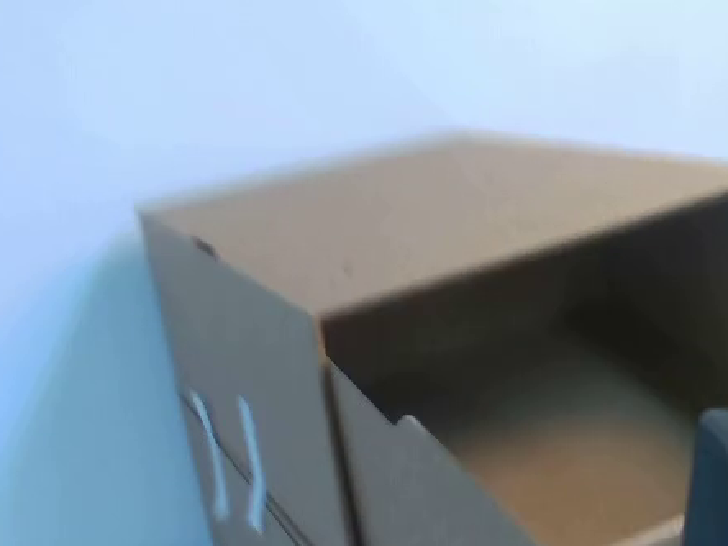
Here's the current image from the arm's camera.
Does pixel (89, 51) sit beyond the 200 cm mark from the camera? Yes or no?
no
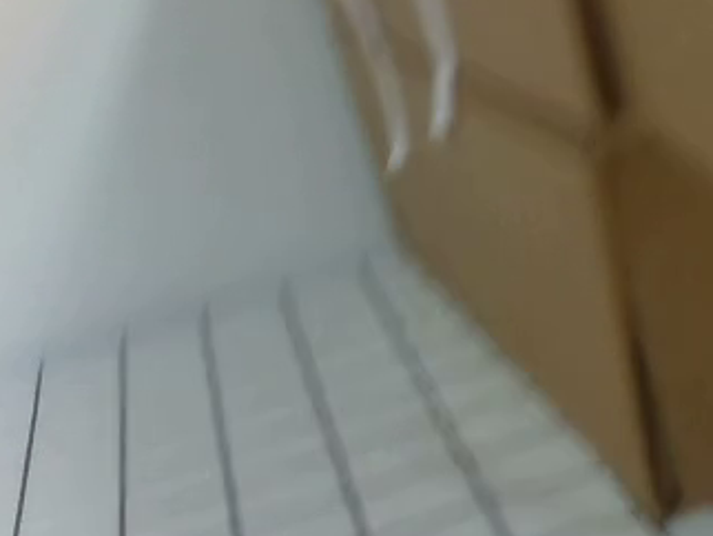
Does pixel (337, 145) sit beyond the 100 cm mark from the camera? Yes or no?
no
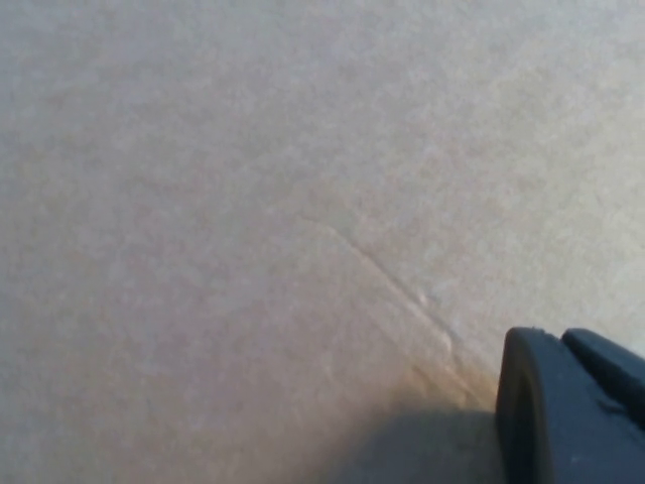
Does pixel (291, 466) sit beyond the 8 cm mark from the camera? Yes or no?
yes
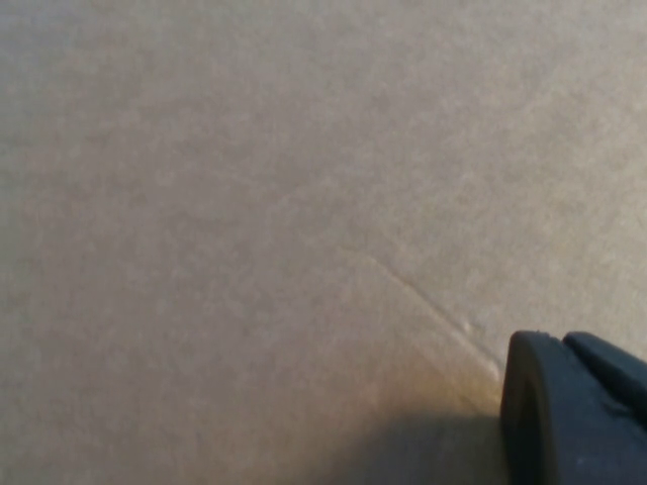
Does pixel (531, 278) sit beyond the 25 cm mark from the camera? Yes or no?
no
